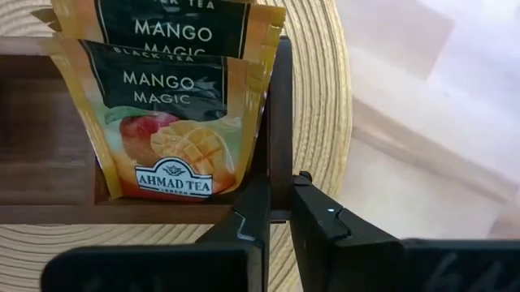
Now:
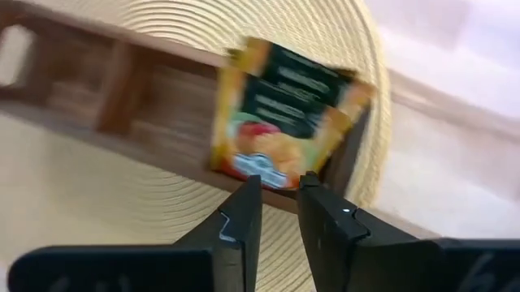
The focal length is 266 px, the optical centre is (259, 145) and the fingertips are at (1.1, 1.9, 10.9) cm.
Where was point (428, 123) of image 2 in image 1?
[390, 167]
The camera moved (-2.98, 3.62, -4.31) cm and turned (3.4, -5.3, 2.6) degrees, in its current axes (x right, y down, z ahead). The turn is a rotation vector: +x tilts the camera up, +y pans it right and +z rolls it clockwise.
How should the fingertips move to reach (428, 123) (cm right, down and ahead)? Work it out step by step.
Same point in image 1: (390, 167)
Lens distortion: small
Corrected for the turn = (390, 167) rotated by (-3.4, 5.3, -2.6) degrees = (424, 178)
Parallax in y = 178 - 123 = 55 px
Pixels from centre = 178 - 145 = 33 px
Depth = (focal length × move down - pixels from centre × move ahead) / parallax = (266 × 3.62 - 33 × (-4.31)) / 55 = (962.92 - (-142.23)) / 55 = 1105.15 / 55 = 20.1 cm
Right of the camera ≈ 13.0 cm
Down from the camera ≈ -1.6 cm
Offset = (right, down, depth) - fingertips = (13.0, -1.6, 20.1) - (1.1, 1.9, 10.9) = (11.9, -3.5, 9.2) cm
Would closing now pinch that exact spot? no
